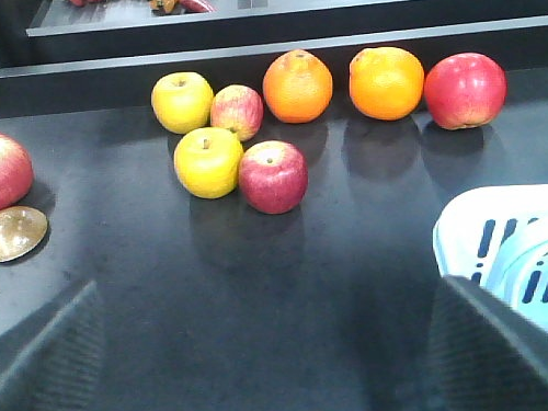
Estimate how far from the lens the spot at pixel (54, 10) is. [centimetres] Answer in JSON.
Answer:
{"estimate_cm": 99.3}
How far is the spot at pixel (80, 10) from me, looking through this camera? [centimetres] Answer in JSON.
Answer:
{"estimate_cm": 98.5}
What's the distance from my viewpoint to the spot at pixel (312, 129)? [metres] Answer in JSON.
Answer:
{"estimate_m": 0.713}
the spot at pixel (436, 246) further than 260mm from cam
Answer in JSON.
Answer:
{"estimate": true}
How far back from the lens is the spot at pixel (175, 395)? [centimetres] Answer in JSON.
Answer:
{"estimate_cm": 47.9}
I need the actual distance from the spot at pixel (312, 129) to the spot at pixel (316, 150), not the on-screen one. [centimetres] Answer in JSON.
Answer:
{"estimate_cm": 4.2}
